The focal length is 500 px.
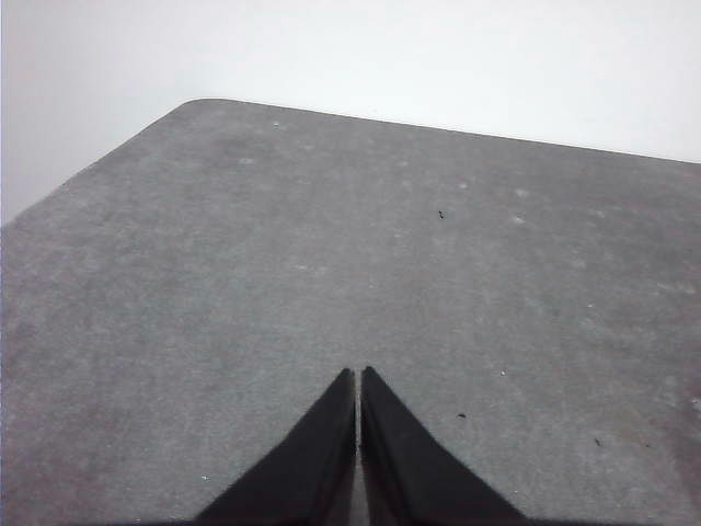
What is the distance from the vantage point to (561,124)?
690 mm

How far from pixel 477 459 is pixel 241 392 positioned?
125 mm

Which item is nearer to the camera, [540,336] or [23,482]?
[23,482]

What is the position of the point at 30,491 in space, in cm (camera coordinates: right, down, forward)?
(-13.7, 9.5, 20.7)

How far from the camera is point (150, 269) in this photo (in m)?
0.35

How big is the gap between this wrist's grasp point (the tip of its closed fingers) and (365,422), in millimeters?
17

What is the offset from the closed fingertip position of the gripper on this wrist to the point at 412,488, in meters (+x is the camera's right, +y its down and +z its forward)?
(0.007, 0.003, -0.050)

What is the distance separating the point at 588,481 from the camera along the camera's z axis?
0.24 m

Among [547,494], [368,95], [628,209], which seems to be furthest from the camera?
[368,95]

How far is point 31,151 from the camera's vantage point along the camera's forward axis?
0.76 meters

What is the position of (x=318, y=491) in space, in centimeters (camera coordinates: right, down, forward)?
(-0.6, 3.4, 7.5)

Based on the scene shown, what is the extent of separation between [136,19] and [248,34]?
148 millimetres

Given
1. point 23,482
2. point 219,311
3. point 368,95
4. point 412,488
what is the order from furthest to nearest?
point 368,95, point 219,311, point 23,482, point 412,488

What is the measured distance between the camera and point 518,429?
0.27 meters

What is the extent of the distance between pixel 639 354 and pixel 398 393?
6.74 inches

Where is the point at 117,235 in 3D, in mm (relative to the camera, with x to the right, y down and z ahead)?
(-185, -22, 383)

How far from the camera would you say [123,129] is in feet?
2.42

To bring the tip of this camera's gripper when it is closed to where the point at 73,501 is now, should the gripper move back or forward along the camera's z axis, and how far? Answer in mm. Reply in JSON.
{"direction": "forward", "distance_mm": 83}

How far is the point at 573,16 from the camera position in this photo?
2.025ft

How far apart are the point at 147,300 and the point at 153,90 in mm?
494

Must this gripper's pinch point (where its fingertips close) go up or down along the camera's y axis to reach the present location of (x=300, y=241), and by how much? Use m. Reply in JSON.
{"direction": "up", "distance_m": 0.047}

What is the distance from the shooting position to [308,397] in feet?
0.88

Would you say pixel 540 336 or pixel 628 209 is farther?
pixel 628 209

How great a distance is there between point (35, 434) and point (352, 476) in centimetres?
19.0

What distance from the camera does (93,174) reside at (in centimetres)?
46.6

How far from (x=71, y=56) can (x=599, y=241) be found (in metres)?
0.71

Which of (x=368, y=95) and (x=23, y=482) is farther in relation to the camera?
(x=368, y=95)
